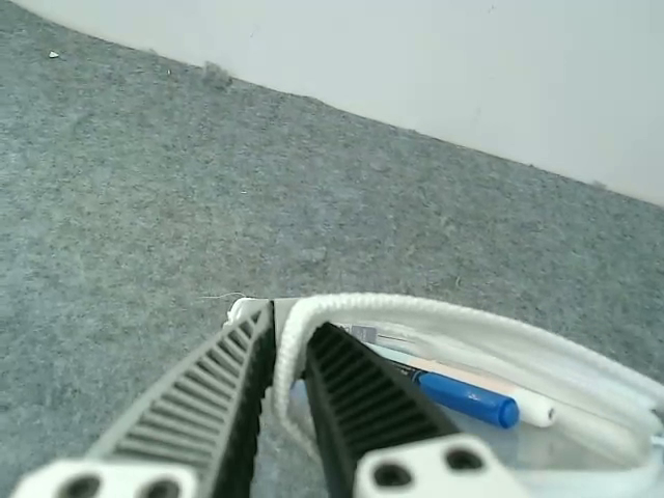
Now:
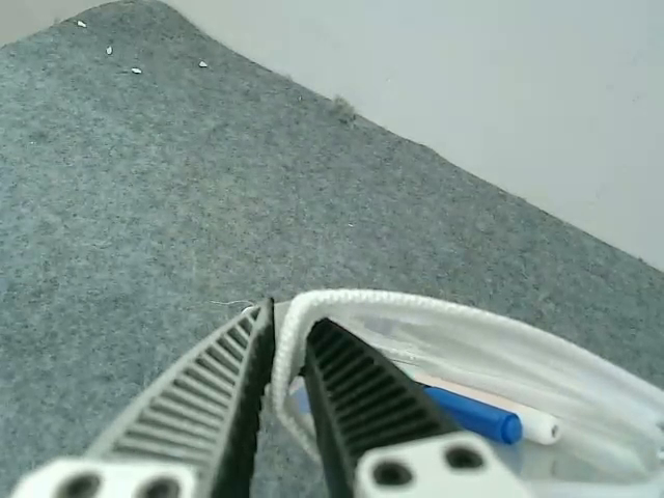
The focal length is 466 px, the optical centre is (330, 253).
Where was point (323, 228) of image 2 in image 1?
[215, 201]
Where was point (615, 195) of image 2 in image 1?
[495, 108]
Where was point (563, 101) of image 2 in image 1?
[427, 23]
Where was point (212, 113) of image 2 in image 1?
[73, 105]
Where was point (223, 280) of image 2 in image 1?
[116, 277]
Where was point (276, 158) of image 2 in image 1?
[153, 139]
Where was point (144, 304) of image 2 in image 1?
[32, 322]
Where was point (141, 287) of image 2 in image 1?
[26, 305]
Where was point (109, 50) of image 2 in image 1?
out of view
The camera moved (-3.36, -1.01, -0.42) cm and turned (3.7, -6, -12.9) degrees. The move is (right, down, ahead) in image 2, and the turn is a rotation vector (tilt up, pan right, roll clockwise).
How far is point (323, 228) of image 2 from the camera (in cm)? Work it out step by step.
Same point in image 1: (215, 201)
Lens distortion: small
With the camera's turn undone = (215, 201) rotated by (-3.7, 6, 12.9) degrees = (277, 213)
Disparity in x = 277 − 323 = -46 px
Pixels from centre = 277 − 330 = -53 px
Depth = (focal length × move right − pixels from centre × move ahead) / disparity = (466 × (-3.36) − (-53) × (-0.42)) / (-46) = (-1565.76 − 22.26) / (-46) = -1588.02 / (-46) = 34.5 cm
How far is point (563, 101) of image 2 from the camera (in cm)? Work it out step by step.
Same point in image 1: (427, 23)
Lens distortion: small
With the camera's turn undone = (427, 23) rotated by (-3.7, 6, 12.9) degrees = (522, 85)
Disparity in x = 522 − 563 = -41 px
Pixels from centre = 522 − 330 = 192 px
Depth = (focal length × move right − pixels from centre × move ahead) / disparity = (466 × (-3.36) − 192 × (-0.42)) / (-41) = (-1565.76 − (-80.64)) / (-41) = -1485.12 / (-41) = 36.2 cm
